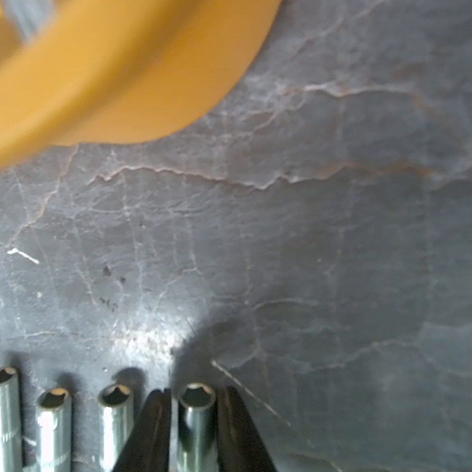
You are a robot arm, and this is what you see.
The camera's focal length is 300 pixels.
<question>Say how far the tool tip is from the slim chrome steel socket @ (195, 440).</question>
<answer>The gap from the gripper tips to the slim chrome steel socket @ (195, 440) is around 0.015m.</answer>
